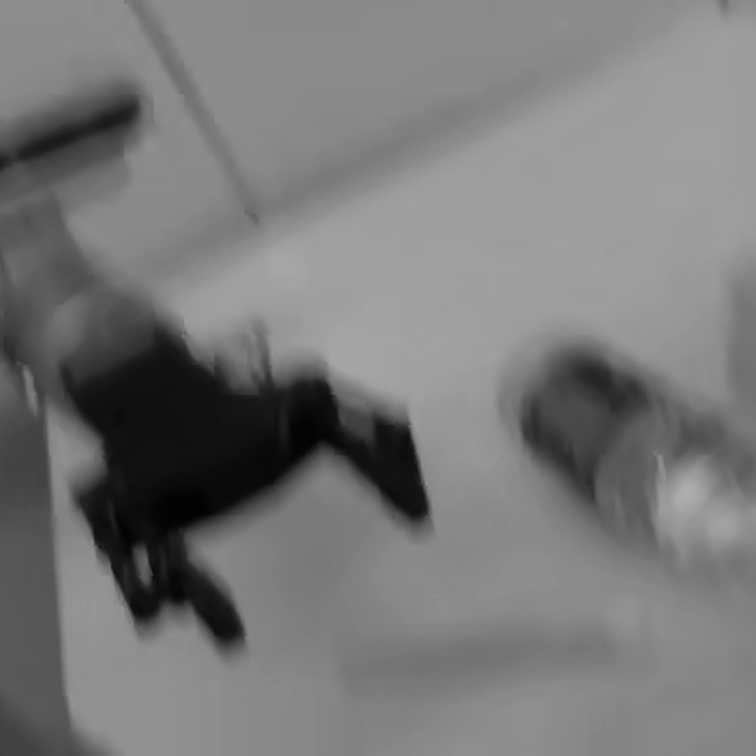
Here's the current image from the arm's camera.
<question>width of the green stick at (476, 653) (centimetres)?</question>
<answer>The green stick at (476, 653): about 2.1 cm.</answer>
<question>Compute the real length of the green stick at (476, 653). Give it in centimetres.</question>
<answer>11.7 cm.</answer>
